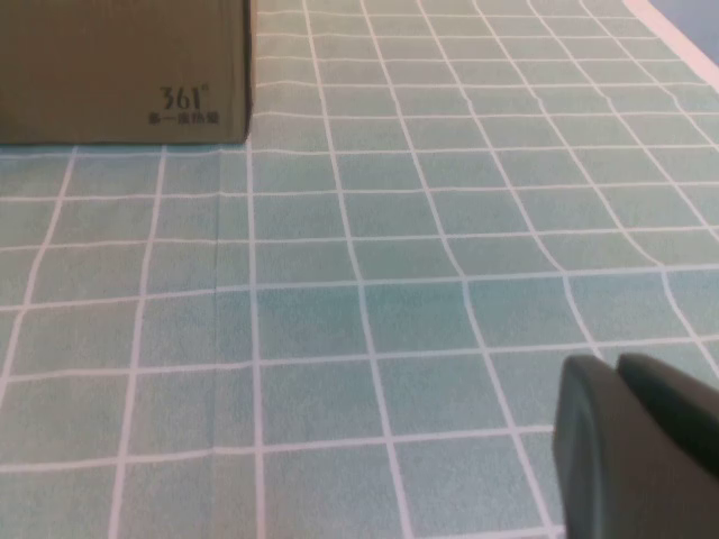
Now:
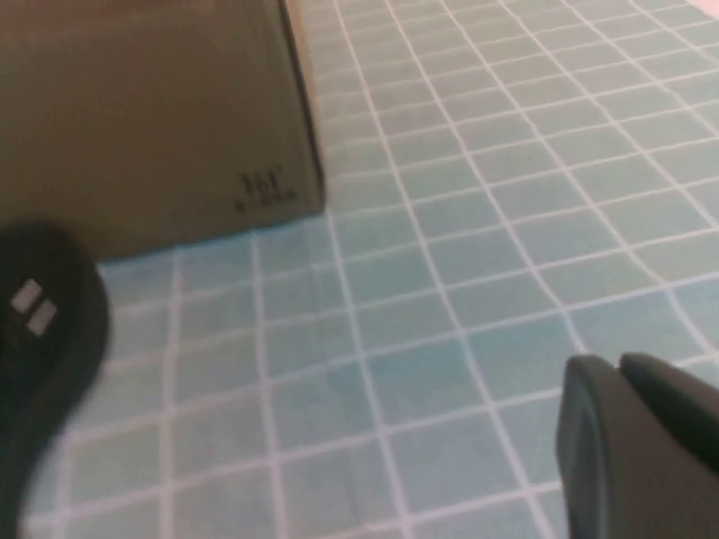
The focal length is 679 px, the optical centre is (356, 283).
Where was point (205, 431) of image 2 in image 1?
[64, 334]
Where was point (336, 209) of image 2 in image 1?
[257, 143]
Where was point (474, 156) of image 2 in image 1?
[407, 121]
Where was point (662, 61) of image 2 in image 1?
[602, 73]
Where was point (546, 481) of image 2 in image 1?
[414, 433]
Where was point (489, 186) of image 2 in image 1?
[416, 152]
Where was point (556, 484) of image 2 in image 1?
[423, 438]
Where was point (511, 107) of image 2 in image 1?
[454, 81]
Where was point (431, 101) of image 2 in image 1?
[375, 60]
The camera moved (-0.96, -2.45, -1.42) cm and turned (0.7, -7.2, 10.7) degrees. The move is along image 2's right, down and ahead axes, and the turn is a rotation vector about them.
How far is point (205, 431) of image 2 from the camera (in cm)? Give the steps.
Same point in image 1: (64, 334)
Lens distortion: small
With the camera's turn undone = (64, 334) rotated by (-0.7, 7.2, -10.7) degrees = (174, 383)
Parallax in y = 383 - 431 = -48 px
Pixels from centre = 383 - 283 = 100 px
Depth = (focal length · move down - pixels from centre · move ahead) / parallax = (679 · (-2.45) - 100 · (-1.42)) / (-48) = (-1663.55 - (-142)) / (-48) = -1521.55 / (-48) = 31.7 cm
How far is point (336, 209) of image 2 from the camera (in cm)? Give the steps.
Same point in image 1: (257, 143)
Lens distortion: small
With the camera's turn undone = (257, 143) rotated by (-0.7, 7.2, -10.7) degrees = (320, 166)
Parallax in y = 166 - 209 = -43 px
Pixels from centre = 166 - 283 = -117 px
Depth = (focal length · move down - pixels from centre · move ahead) / parallax = (679 · (-2.45) - (-117) · (-1.42)) / (-43) = (-1663.55 - 166.14) / (-43) = -1829.69 / (-43) = 42.6 cm
